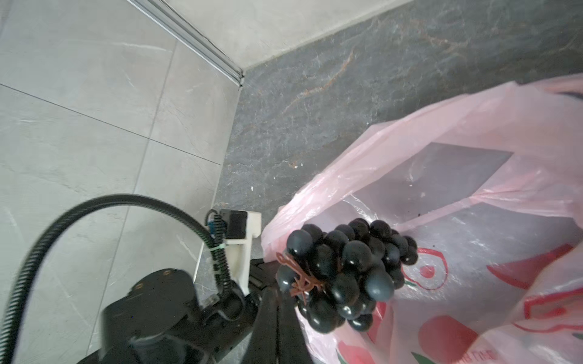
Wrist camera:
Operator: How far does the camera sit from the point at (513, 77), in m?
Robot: 0.233 metres
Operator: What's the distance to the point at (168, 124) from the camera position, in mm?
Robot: 555 millimetres
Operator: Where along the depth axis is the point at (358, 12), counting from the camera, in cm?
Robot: 39.1 centimetres
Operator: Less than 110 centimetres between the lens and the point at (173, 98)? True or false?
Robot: true
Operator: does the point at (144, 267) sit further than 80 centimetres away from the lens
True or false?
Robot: false
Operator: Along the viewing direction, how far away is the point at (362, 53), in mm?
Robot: 366 millimetres
